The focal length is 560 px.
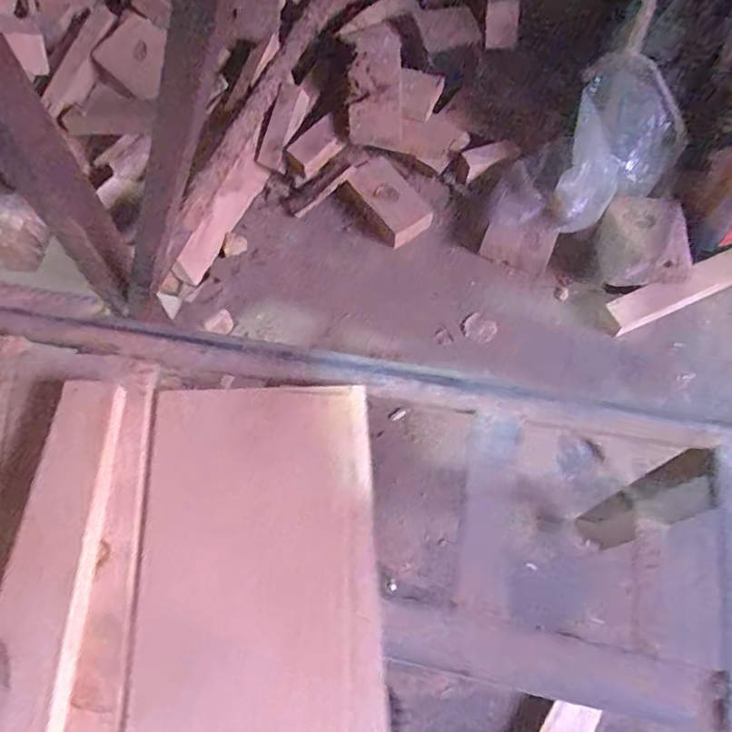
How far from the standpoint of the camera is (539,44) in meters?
1.10

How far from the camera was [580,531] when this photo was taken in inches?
29.69

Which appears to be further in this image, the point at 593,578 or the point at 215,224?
the point at 215,224

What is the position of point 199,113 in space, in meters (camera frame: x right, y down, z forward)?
(-0.332, -0.503, 1.108)

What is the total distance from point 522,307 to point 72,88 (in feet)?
3.26

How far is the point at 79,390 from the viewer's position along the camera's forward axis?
1.238 feet

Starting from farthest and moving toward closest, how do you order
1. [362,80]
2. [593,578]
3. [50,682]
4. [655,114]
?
1. [362,80]
2. [655,114]
3. [593,578]
4. [50,682]

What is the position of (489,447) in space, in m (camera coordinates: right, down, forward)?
(0.180, 0.119, 0.816)

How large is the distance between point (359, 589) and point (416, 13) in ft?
4.49

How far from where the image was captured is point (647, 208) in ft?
2.97

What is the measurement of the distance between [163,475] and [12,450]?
10.2 centimetres

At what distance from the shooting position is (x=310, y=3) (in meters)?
1.19

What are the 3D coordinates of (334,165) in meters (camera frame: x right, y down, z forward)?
(-0.060, -0.386, 1.072)

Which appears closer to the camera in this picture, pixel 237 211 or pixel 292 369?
pixel 292 369

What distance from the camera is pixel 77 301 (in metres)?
0.44

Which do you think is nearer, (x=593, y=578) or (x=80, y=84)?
(x=593, y=578)

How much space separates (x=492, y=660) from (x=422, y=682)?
40.8cm

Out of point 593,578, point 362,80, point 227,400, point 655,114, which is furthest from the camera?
point 362,80

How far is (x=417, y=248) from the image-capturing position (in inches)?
40.53

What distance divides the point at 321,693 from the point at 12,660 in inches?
6.86

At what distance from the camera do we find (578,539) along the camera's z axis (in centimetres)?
75.4

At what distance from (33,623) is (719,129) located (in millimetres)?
1345

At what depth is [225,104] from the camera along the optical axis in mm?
1090
